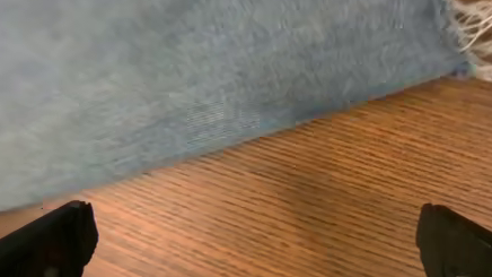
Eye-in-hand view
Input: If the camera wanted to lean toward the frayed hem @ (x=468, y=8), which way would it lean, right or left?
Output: right
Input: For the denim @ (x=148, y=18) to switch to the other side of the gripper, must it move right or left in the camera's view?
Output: right
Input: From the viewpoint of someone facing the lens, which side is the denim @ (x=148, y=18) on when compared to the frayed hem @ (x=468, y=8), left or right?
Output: right
